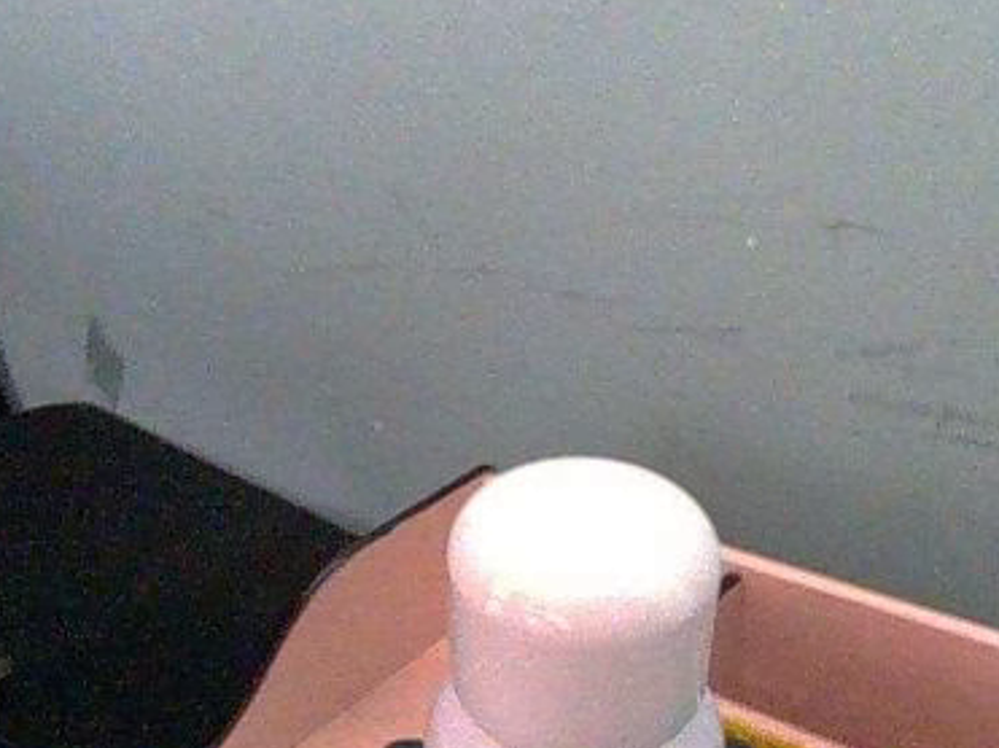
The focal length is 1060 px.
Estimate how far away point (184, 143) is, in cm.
61.1
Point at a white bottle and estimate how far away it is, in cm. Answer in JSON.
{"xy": [574, 733], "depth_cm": 12.2}
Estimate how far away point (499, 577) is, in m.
0.118
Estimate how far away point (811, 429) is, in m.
0.389
